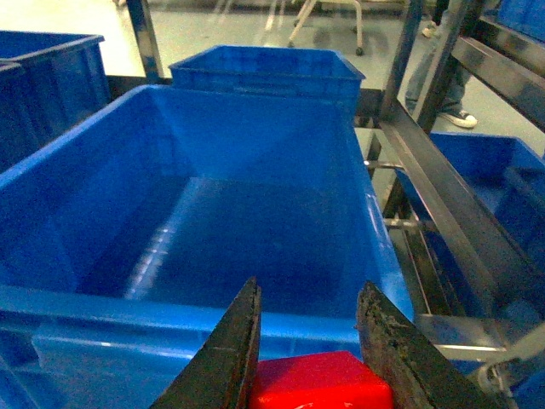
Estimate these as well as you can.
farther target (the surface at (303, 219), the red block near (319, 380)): The surface at (303, 219).
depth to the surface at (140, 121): 52 cm.
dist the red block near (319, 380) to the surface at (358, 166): 31 cm.
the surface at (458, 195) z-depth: 57 cm.
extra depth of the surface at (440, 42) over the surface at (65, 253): 43 cm.
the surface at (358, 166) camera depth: 36 cm.
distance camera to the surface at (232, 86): 58 cm.
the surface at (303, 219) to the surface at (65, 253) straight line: 33 cm.
